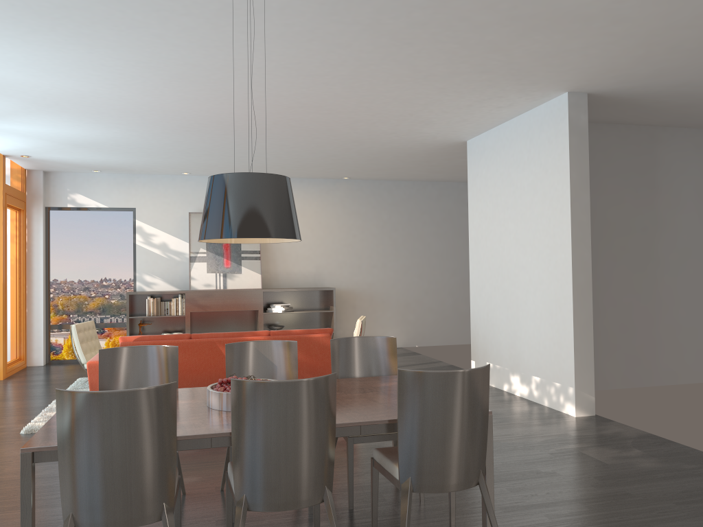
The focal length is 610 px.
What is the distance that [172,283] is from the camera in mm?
10441

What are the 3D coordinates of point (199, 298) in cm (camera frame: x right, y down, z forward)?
(-247, 66, 989)

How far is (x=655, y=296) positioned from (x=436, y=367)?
124 inches

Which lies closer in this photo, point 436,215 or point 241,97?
point 241,97

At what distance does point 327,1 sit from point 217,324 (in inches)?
274

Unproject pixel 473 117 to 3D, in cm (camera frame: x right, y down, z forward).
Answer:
(137, -158, 686)

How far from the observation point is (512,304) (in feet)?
22.9

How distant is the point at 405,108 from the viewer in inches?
253

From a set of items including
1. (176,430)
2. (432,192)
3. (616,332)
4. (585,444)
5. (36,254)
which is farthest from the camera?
(432,192)

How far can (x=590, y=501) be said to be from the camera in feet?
12.2

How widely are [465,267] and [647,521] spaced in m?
8.53

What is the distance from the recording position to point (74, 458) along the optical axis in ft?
7.99

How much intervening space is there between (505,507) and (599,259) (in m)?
4.31

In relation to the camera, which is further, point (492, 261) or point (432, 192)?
point (432, 192)

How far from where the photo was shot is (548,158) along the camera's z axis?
624cm

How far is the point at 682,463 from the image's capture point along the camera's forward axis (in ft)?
14.5

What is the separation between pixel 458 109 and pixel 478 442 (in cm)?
441

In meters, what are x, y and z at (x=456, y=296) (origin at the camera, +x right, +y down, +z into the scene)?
(2.02, 0.73, 11.76)

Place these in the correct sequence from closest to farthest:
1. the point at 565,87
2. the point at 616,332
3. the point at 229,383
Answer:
the point at 229,383
the point at 565,87
the point at 616,332

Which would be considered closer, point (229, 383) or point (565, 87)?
point (229, 383)

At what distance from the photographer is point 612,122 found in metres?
7.19

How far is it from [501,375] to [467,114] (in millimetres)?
3074

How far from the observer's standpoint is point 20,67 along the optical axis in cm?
501
